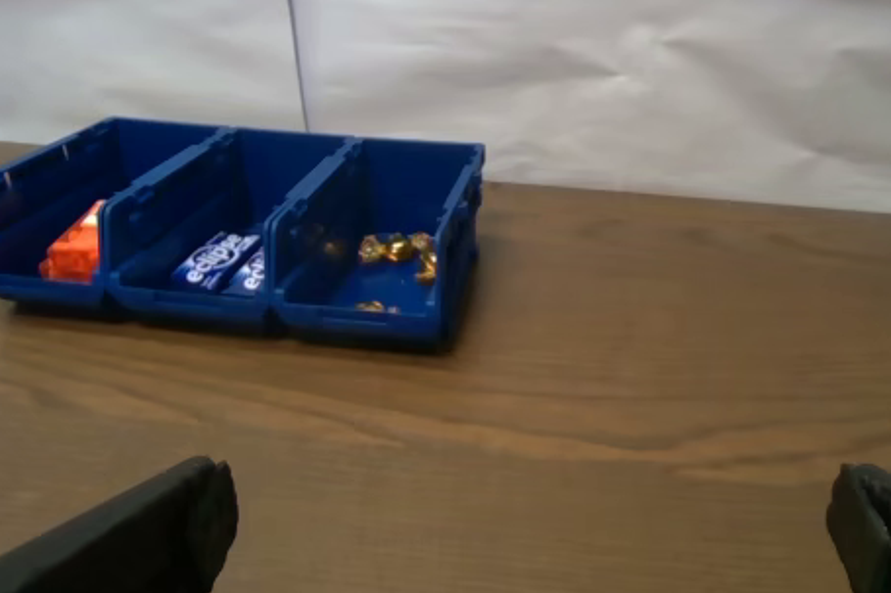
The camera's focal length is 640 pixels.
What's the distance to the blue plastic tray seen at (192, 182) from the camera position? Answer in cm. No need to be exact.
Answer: About 43 cm.
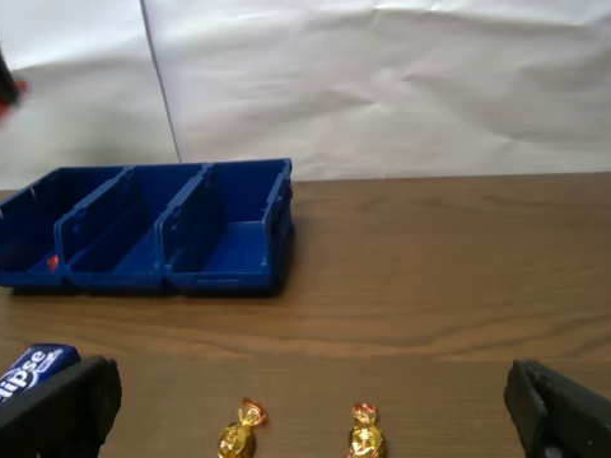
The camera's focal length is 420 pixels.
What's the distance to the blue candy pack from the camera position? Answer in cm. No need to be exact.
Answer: About 31 cm.
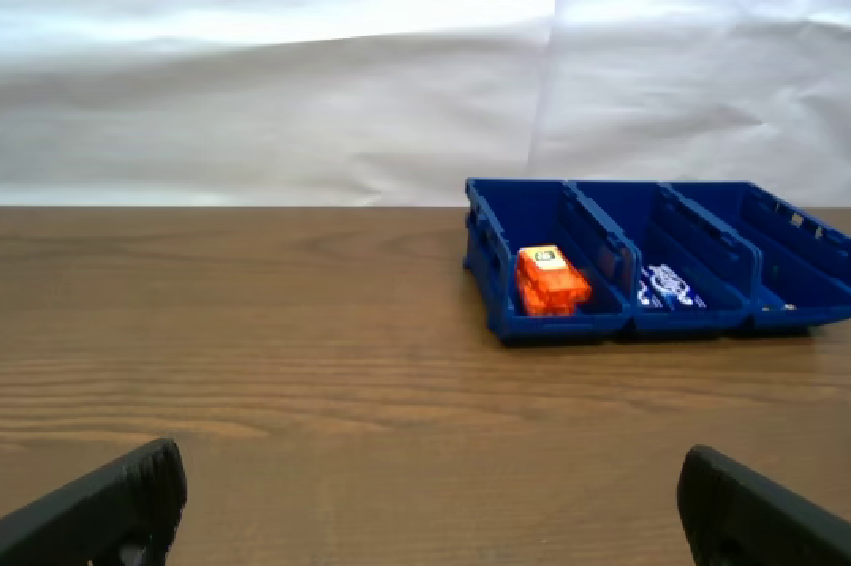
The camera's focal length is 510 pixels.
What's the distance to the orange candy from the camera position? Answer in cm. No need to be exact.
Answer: About 40 cm.
